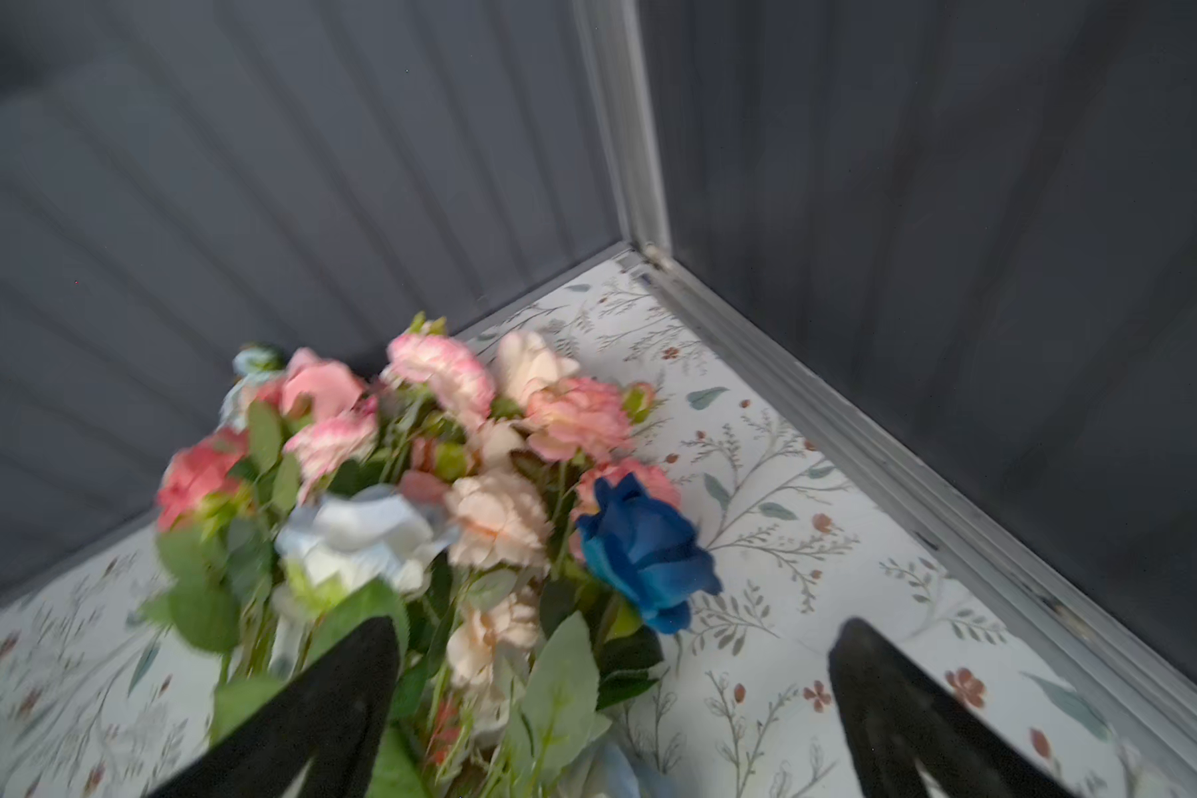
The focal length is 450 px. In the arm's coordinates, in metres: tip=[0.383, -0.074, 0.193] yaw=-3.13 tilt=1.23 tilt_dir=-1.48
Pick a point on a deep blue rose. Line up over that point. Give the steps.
Deep blue rose: pixel (645, 555)
Spot straight below the gripper: (688, 754)
Error right in the image: about -0.003 m
Error up in the image: about 0.058 m
Image right, in the arm's axes = (cos(yaw), sin(yaw)) = (cos(-3.13), sin(-3.13)) = (-1.000, -0.012)
Image up, in the arm's axes = (-sin(yaw), cos(yaw)) = (0.012, -1.000)
Move = error right * image right + error up * image up = -0.003 * (-1.000, -0.012) + 0.058 * (0.012, -1.000) = (0.004, -0.058) m
Goal = tip + move = (0.383, -0.074) + (0.004, -0.058) = (0.387, -0.132) m
Length of the move = sqrt(0.004^2 + (-0.058)^2) = 0.058 m
Lined up already (within 0.02 m)? 0.058 >= 0.02, so no
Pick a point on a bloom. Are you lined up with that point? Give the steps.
Bloom: pixel (574, 411)
Spot straight below the gripper: (688, 754)
Error right in the image: about -0.044 m
Error up in the image: about 0.150 m
Image right, in the arm's axes = (cos(yaw), sin(yaw)) = (cos(-3.13), sin(-3.13)) = (-1.000, -0.012)
Image up, in the arm's axes = (-sin(yaw), cos(yaw)) = (0.012, -1.000)
Move = error right * image right + error up * image up = -0.044 * (-1.000, -0.012) + 0.150 * (0.012, -1.000) = (0.046, -0.149) m
Goal = tip + move = (0.383, -0.074) + (0.046, -0.149) = (0.429, -0.223) m
Length of the move = sqrt(0.046^2 + (-0.149)^2) = 0.156 m
Lined up (within 0.02 m)? 0.156 >= 0.02, so no
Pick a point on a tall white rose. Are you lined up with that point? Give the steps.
Tall white rose: pixel (529, 367)
Spot straight below the gripper: (688, 754)
Error right in the image: about -0.092 m
Error up in the image: about 0.224 m
Image right, in the arm's axes = (cos(yaw), sin(yaw)) = (cos(-3.13), sin(-3.13)) = (-1.000, -0.012)
Image up, in the arm's axes = (-sin(yaw), cos(yaw)) = (0.012, -1.000)
Move = error right * image right + error up * image up = -0.092 * (-1.000, -0.012) + 0.224 * (0.012, -1.000) = (0.095, -0.223) m
Goal = tip + move = (0.383, -0.074) + (0.095, -0.223) = (0.478, -0.297) m
Length of the move = sqrt(0.095^2 + (-0.223)^2) = 0.242 m
Lined up (within 0.02 m)? 0.242 >= 0.02, so no
